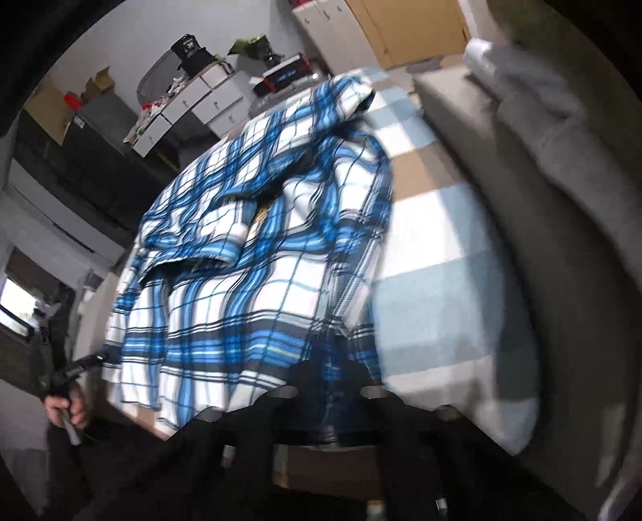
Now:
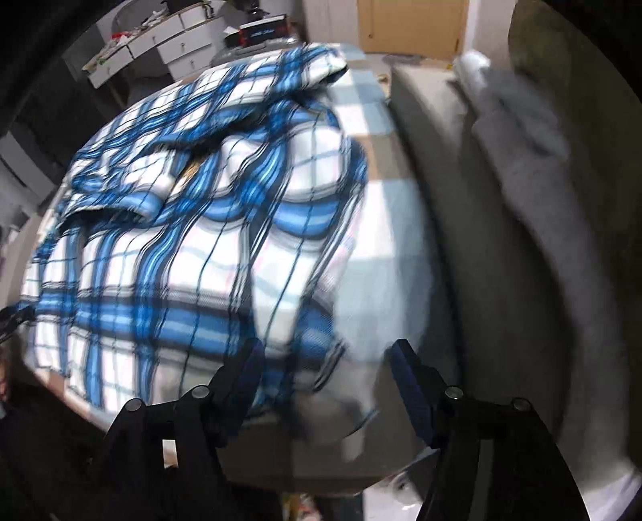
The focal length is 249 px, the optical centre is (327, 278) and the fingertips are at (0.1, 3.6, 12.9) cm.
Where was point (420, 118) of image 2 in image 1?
[452, 120]
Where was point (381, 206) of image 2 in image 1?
[442, 214]
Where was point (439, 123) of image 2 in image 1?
[469, 119]
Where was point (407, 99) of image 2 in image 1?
[435, 105]
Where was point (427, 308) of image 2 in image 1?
[502, 298]
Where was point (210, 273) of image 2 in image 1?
[295, 298]
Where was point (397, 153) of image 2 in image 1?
[444, 160]
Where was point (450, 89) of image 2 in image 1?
[469, 84]
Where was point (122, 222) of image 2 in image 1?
[204, 270]
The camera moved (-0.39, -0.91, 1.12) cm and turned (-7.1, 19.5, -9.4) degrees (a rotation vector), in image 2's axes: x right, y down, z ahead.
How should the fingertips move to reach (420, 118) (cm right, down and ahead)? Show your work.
Match in image 1: (452, 120)
Lens distortion: too large to triangulate
Depth by eye ≈ 15.8 cm
Right of the camera ≈ 7.4 cm
Down from the camera ≈ -12.8 cm
From the fingertips = (right, down, depth) - fingertips = (7.4, -12.8, 15.8) - (0.1, 3.6, 12.9) = (7.3, -16.4, 2.9) cm
Between the fingers? no
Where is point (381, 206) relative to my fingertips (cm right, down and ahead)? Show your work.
Match in image 1: (442, 214)
Lens distortion: too large to triangulate
Depth by eye ≈ 17.2 cm
Right of the camera ≈ 3.9 cm
Down from the camera ≈ -5.2 cm
From the fingertips = (right, down, depth) - fingertips = (3.9, -5.2, 17.2) - (0.1, 3.6, 12.9) = (3.8, -8.8, 4.3) cm
Between the fingers? no
